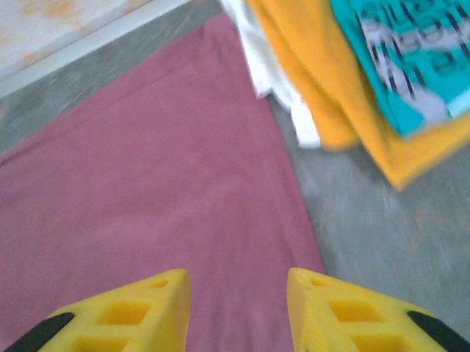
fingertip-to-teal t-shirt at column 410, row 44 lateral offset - right 10.3 centimetres
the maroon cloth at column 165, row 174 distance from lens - 26.2 centimetres
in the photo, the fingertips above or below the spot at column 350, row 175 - below
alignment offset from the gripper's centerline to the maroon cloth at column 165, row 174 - left 6.7 centimetres and down 4.3 centimetres
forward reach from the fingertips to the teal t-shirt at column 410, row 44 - 12.0 centimetres
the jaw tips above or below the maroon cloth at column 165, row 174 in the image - below
